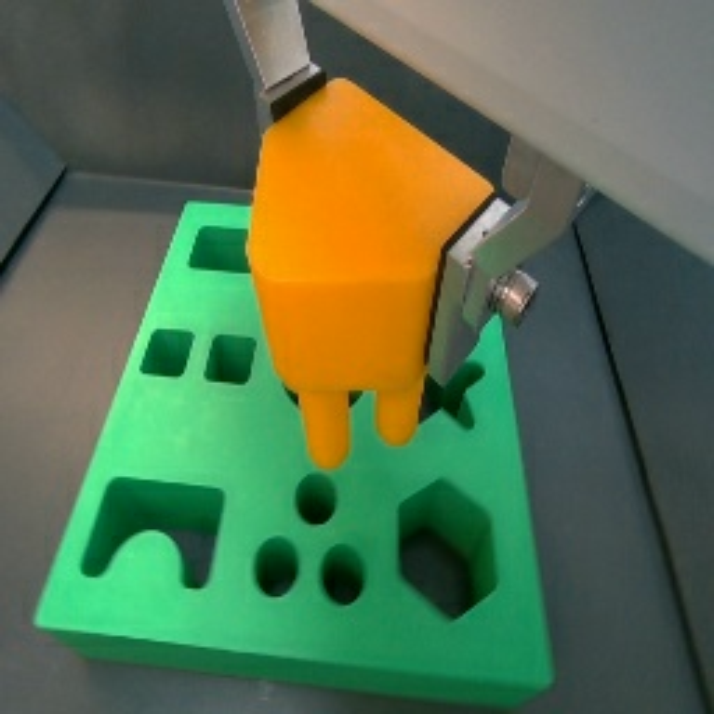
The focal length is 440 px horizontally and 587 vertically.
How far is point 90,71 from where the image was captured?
1.257ft

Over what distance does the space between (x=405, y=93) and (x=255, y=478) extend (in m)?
0.281

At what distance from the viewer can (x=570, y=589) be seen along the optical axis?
25.4 cm

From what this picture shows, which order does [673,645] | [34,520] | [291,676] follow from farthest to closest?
1. [34,520]
2. [673,645]
3. [291,676]

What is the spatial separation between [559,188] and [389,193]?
4.5 cm

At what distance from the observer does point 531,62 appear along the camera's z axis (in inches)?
2.41

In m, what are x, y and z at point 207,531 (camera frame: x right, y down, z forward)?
(-0.084, 0.078, 0.258)

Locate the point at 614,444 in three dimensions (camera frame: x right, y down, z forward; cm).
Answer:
(18.6, 4.6, 30.2)

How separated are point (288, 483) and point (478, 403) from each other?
0.375ft

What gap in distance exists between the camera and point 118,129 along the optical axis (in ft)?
1.330

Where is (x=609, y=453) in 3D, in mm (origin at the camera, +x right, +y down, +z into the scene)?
(180, 50, 298)

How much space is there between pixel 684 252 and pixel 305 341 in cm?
33.3

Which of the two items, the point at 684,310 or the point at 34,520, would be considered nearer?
the point at 34,520

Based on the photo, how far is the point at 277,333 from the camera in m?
0.117

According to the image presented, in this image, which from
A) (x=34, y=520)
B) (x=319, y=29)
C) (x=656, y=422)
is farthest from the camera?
(x=319, y=29)

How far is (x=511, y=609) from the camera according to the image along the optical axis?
20.1cm

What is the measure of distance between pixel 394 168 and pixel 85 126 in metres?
0.407

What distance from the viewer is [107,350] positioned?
32.4 centimetres

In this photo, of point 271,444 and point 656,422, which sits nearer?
point 271,444

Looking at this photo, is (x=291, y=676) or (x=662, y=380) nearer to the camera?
(x=291, y=676)

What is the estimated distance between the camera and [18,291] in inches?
13.71

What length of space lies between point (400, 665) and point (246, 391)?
0.134m

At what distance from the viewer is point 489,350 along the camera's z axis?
0.273 m
